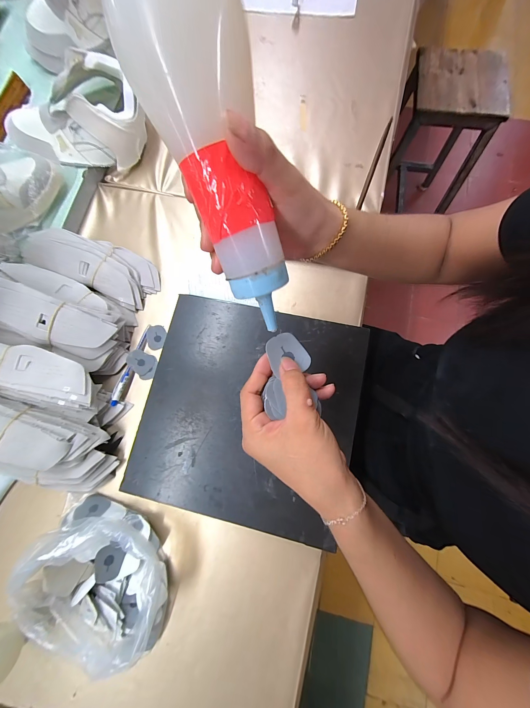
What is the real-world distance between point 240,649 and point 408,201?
1.68 metres

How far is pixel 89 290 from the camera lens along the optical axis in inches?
16.40

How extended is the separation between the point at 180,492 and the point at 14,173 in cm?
55.1

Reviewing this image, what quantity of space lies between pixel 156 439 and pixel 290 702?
375 millimetres

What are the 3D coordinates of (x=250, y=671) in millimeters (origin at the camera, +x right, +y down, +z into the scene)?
(-19, 409, 332)

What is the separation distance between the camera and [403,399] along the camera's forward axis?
39.7 centimetres

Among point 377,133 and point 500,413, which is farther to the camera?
point 377,133

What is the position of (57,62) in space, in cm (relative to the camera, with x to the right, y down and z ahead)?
(-41.3, -57.8, 51.1)

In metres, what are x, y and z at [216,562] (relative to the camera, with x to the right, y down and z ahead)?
(-0.066, 0.284, 0.351)

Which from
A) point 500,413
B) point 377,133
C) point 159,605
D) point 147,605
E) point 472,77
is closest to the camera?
point 500,413

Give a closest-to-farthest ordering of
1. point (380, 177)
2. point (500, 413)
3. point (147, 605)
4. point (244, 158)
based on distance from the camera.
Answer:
1. point (244, 158)
2. point (500, 413)
3. point (147, 605)
4. point (380, 177)

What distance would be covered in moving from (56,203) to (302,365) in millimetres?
537

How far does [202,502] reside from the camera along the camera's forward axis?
1.141ft

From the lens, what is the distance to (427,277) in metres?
0.33

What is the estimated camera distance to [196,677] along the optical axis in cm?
32.7

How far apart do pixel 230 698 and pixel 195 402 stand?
1.221 feet

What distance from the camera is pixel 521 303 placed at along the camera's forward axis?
7.48 inches

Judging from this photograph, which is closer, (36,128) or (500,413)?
(500,413)

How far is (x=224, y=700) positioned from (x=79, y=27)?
1075 mm

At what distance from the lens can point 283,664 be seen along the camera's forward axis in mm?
332

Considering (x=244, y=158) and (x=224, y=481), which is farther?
(x=224, y=481)

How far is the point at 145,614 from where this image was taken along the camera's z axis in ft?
0.94

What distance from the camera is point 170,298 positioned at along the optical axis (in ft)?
1.44
